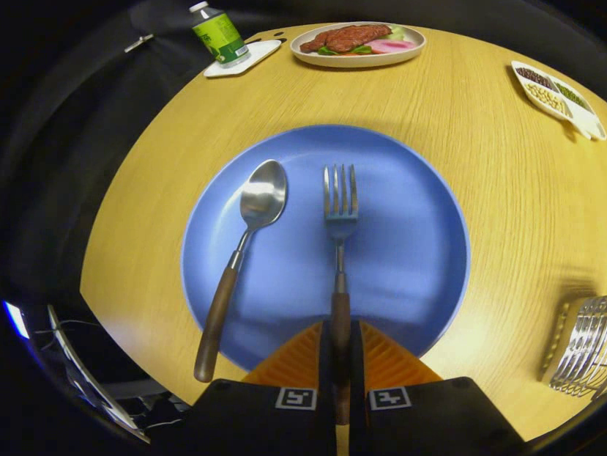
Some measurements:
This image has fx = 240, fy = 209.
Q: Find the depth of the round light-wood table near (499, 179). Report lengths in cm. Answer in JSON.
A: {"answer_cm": 15.0}
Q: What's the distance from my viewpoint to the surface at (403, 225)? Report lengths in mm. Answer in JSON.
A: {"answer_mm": 159}
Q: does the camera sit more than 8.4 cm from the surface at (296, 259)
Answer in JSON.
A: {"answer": true}
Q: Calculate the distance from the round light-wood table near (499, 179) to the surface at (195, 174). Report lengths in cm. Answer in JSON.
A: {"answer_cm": 30.8}
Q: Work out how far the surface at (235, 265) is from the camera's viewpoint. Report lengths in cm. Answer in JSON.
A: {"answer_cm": 16.6}
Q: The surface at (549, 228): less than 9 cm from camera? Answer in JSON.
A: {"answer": false}
